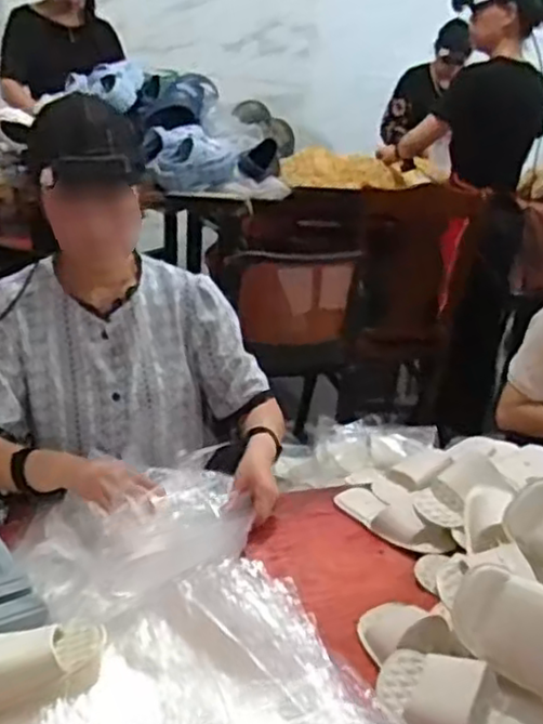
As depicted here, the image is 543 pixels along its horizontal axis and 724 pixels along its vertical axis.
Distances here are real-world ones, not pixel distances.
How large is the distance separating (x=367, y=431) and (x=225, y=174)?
3.179ft

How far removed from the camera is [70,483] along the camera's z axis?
3.514ft

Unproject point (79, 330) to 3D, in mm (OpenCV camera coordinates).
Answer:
(-306, -41, 1213)

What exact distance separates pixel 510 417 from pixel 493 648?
749 mm

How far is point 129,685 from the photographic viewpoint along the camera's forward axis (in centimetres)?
71.4

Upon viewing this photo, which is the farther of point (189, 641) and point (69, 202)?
point (69, 202)

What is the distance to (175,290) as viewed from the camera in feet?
4.18

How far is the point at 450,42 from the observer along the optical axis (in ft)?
8.58

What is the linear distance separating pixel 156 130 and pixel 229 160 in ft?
0.66

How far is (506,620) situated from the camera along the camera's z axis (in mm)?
738

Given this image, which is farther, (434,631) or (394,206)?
(394,206)

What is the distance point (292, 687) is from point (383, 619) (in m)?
0.24

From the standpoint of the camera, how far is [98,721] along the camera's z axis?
2.234 feet

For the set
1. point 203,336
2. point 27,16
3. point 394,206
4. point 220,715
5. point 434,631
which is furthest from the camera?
point 27,16

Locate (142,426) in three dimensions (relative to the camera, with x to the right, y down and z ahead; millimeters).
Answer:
(-216, 117, 1239)

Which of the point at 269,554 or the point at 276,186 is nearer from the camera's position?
the point at 269,554

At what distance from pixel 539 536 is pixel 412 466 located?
0.33 m

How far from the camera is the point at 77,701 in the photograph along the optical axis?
2.275 feet

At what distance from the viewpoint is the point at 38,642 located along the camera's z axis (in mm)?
716

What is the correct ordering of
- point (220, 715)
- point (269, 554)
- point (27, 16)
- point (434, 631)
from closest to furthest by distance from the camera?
1. point (220, 715)
2. point (434, 631)
3. point (269, 554)
4. point (27, 16)

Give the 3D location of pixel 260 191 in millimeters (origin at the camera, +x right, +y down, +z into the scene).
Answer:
(-22, -442, 2056)

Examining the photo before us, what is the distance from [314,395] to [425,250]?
1.833 feet

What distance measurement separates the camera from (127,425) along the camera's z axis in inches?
48.43
